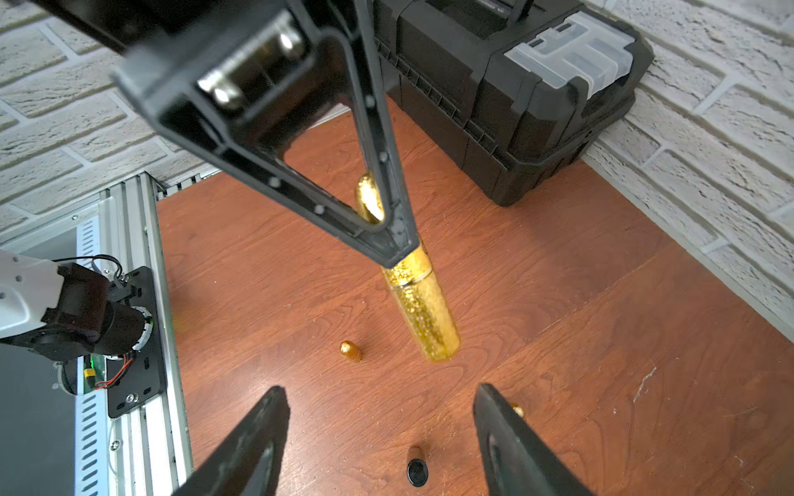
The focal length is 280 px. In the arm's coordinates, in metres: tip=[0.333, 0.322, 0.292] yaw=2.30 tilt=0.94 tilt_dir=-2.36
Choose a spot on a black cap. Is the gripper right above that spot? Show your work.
Black cap: pixel (417, 467)
Where the gripper would land: (401, 400)
Gap right in the image ≈ 0.016 m
Gap up in the image ≈ -0.052 m
Image right, in the arm's axes = (cos(yaw), sin(yaw)) = (cos(2.30), sin(2.30)) = (-0.666, 0.746)
Image up, in the arm's axes = (-sin(yaw), cos(yaw)) = (-0.746, -0.666)
Move = gap right × image right + gap up × image up = 0.016 × (-0.666, 0.746) + (-0.052) × (-0.746, -0.666) = (0.028, 0.047) m
Goal = tip + move = (0.333, 0.322) + (0.028, 0.047) = (0.361, 0.369) m
Distance to move = √(0.028² + 0.047²) = 0.055 m
Lined up (within 0.02 m)? 0.055 ≥ 0.02, so no
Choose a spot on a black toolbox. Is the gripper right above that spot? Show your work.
Black toolbox: pixel (511, 126)
Where the gripper would land: (401, 400)
Gap right in the image ≈ 0.139 m
Gap up in the image ≈ 0.274 m
Image right, in the arm's axes = (cos(yaw), sin(yaw)) = (cos(2.30), sin(2.30)) = (-0.666, 0.746)
Image up, in the arm's axes = (-sin(yaw), cos(yaw)) = (-0.746, -0.666)
Move = gap right × image right + gap up × image up = 0.139 × (-0.666, 0.746) + 0.274 × (-0.746, -0.666) = (-0.297, -0.079) m
Goal = tip + move = (0.333, 0.322) + (-0.297, -0.079) = (0.036, 0.243) m
Distance to move = √((-0.297)² + (-0.079)²) = 0.307 m
Lined up (within 0.02 m)? 0.307 ≥ 0.02, so no
